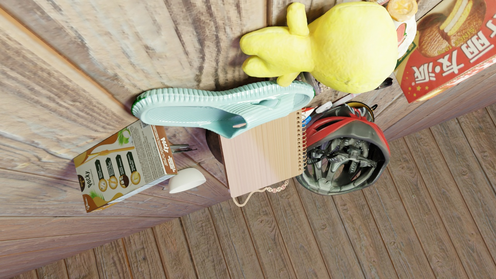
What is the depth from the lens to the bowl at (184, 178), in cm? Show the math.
Edges: (168, 189), (204, 177)
True size across the line of sight ≈ 11.6 cm
Size in the image = √((204 - 168)² + (189 - 177)²) = 38 px
Focal length ≈ 360 px
Distance from the camera = focal length × true size / size in the image = 360 × 11.6 / 38 = 109.9 cm
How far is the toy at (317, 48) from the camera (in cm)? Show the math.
Edges: (240, 47), (398, 47)
True size across the line of sight ≈ 19.6 cm
Size in the image = 398 - 240 = 158 px
Distance from the camera = focal length × true size / size in the image = 360 × 19.6 / 158 = 44.7 cm
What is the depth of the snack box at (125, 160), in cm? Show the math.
Edges: (79, 186), (169, 144)
True size across the line of sight ≈ 16.7 cm
Size in the image = √((169 - 79)² + (186 - 144)²) = 99 px
Distance from the camera = focal length × true size / size in the image = 360 × 16.7 / 99 = 60.7 cm
